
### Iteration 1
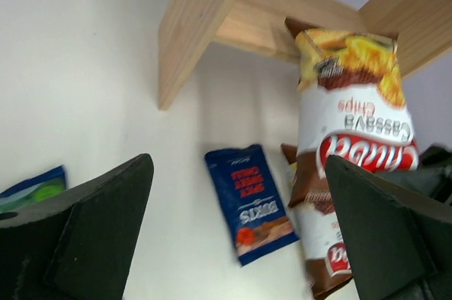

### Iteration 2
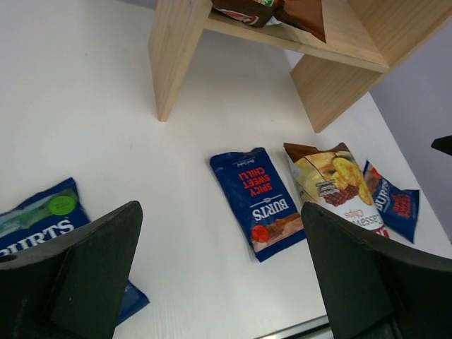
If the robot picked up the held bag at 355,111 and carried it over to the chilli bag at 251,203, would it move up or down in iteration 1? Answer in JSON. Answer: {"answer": "down"}
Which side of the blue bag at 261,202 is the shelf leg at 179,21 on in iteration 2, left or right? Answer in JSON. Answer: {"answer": "left"}
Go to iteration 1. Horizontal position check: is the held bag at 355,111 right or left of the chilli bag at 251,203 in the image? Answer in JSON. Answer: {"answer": "right"}
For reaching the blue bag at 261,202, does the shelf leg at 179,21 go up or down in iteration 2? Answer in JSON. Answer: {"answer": "down"}
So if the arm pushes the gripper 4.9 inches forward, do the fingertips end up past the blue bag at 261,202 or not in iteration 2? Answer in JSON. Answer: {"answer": false}
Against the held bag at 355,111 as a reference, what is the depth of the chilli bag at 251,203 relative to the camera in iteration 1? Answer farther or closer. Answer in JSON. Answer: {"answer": "farther"}
